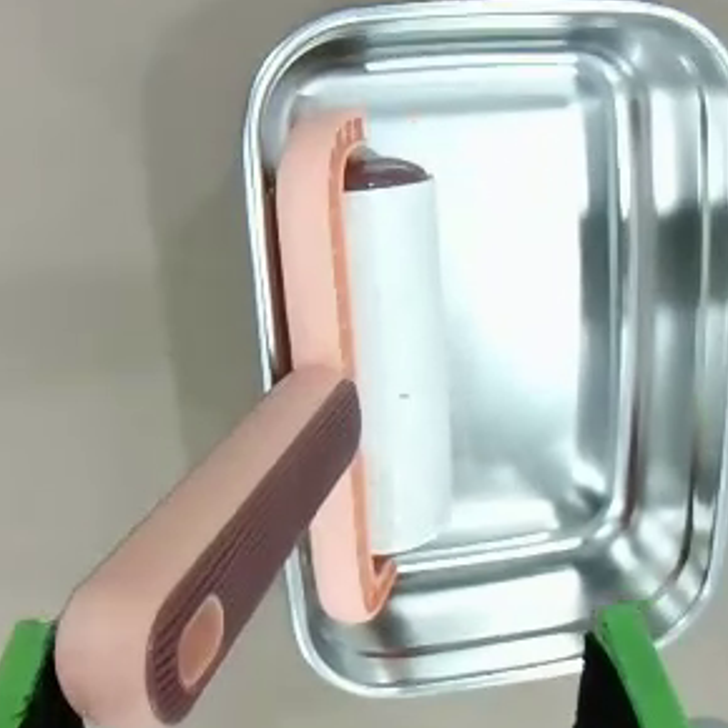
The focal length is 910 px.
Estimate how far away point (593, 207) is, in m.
0.268
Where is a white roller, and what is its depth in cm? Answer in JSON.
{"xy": [392, 212], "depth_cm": 21.6}
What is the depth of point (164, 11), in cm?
24.1
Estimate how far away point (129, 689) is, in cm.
11.8
